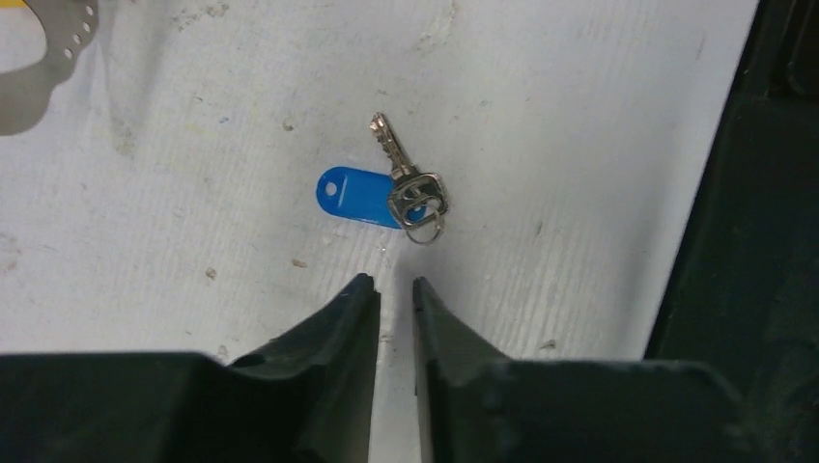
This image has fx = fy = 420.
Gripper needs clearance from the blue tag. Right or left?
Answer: right
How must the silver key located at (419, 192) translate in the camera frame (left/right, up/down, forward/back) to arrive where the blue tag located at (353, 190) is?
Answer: left: 2.9 centimeters; up: 0.1 centimeters; forward: 0.4 centimeters
